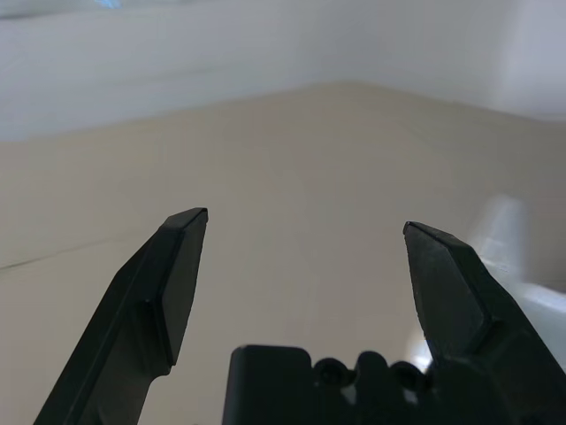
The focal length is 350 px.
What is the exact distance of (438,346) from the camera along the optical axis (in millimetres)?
91

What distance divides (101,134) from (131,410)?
807mm

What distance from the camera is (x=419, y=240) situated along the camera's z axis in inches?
4.25

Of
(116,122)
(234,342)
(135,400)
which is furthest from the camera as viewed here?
(116,122)

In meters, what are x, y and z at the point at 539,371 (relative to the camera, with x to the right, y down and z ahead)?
(0.049, 0.030, 0.064)

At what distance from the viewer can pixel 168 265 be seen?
0.289ft

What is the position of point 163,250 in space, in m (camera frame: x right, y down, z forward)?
(-0.031, 0.009, 0.093)

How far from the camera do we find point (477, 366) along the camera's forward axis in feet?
0.203

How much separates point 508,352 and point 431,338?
27 millimetres

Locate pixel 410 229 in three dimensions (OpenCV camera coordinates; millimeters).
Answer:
(43, 5, 115)

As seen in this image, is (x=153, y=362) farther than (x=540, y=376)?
Yes

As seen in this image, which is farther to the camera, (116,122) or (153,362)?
(116,122)

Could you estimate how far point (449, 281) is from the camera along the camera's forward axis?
90 mm

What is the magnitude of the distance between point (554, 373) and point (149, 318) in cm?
8.2

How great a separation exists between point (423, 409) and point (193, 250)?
7.7 centimetres

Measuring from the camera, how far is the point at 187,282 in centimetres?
10.3

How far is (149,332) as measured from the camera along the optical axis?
0.081 m

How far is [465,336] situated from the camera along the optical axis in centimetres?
8.0

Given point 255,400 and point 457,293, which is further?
point 457,293

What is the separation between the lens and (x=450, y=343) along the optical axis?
3.36 inches

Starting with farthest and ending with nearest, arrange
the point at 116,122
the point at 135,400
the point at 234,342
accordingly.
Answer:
the point at 116,122 → the point at 234,342 → the point at 135,400
